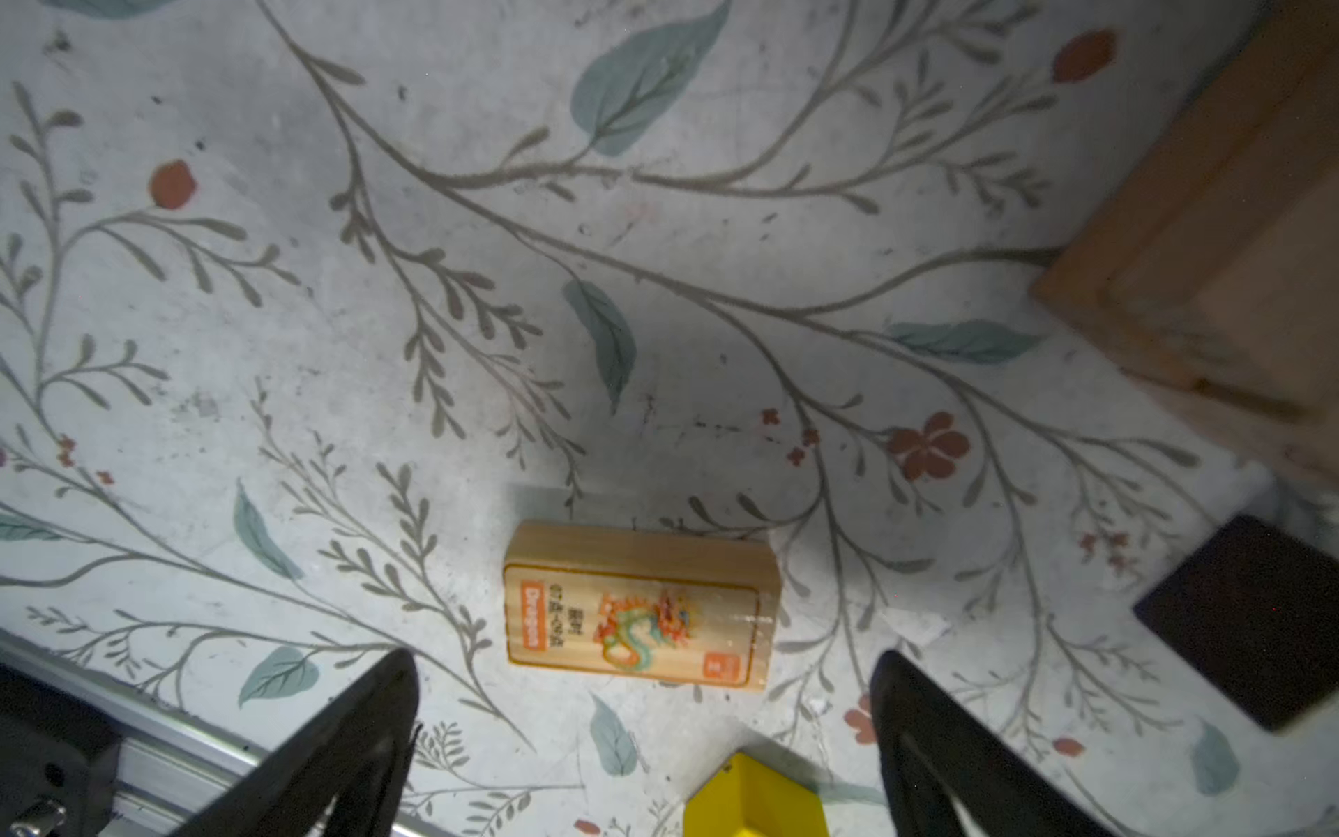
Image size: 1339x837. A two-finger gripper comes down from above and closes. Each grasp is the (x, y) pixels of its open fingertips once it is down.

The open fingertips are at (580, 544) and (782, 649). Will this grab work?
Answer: No

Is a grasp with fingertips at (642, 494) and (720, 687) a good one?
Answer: Yes

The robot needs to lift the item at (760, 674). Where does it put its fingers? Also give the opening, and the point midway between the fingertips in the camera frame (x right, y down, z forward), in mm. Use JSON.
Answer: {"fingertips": [[474, 550], [811, 621]], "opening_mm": 83, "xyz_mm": [-1, 40, 113]}

